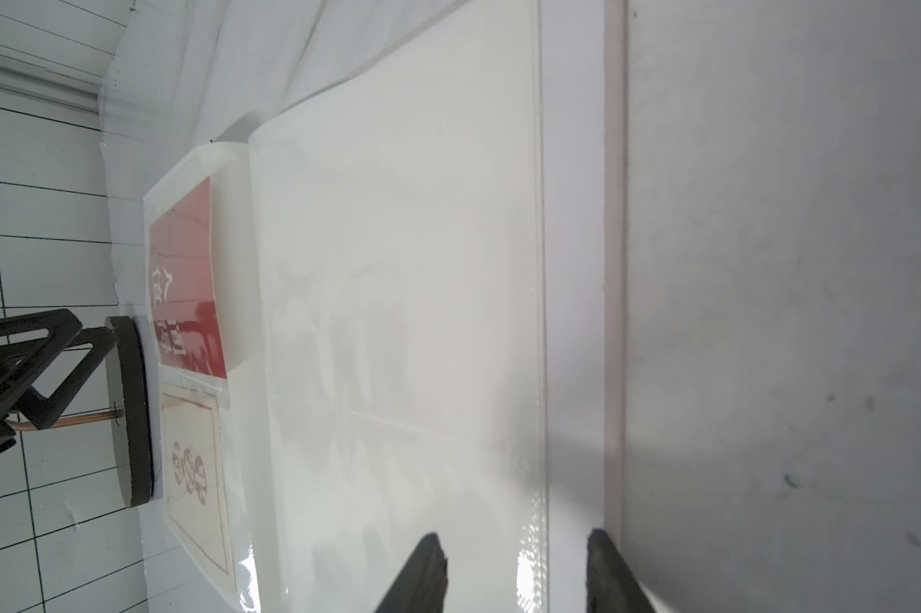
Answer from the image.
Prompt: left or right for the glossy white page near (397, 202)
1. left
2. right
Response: 1

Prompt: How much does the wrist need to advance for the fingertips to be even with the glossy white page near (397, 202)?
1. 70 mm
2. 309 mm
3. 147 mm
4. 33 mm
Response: 1

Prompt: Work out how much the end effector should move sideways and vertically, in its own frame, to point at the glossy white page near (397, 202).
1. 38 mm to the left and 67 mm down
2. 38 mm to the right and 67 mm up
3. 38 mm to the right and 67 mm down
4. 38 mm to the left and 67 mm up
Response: 4

